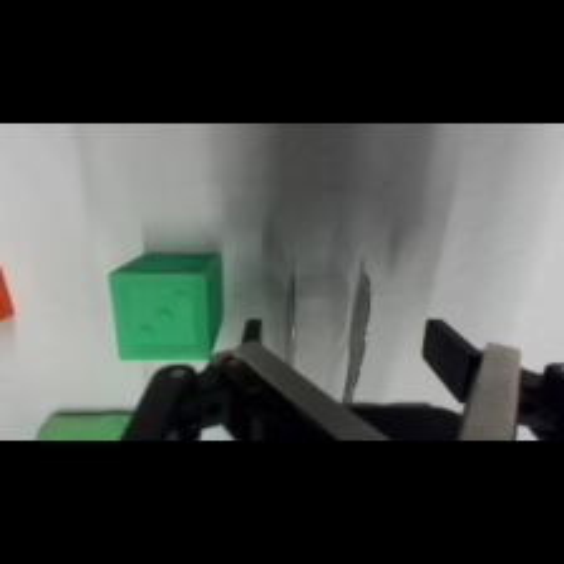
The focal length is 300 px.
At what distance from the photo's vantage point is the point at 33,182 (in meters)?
0.201

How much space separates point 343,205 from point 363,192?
16 millimetres

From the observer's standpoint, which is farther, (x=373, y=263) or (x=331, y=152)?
(x=373, y=263)

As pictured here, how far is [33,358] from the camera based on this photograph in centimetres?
23.4

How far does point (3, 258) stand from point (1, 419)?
13.7 cm

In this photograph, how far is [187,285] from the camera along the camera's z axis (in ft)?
0.565

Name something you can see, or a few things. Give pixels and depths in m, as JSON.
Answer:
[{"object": "green block", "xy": [164, 305], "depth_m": 0.175}]

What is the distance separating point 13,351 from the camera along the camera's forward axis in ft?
0.762

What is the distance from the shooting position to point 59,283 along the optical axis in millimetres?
219

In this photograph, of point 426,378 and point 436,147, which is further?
point 426,378

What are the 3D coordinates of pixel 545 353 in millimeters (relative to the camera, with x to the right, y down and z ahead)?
(213, 55, 248)

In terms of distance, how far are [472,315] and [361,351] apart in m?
0.092

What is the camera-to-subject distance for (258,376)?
0.312 ft

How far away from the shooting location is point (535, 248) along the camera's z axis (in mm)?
224

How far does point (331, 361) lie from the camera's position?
24.3 centimetres

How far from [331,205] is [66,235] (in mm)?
184

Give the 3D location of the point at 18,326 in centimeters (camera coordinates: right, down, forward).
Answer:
(-19.7, 3.0, 22.7)

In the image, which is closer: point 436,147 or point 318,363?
point 436,147
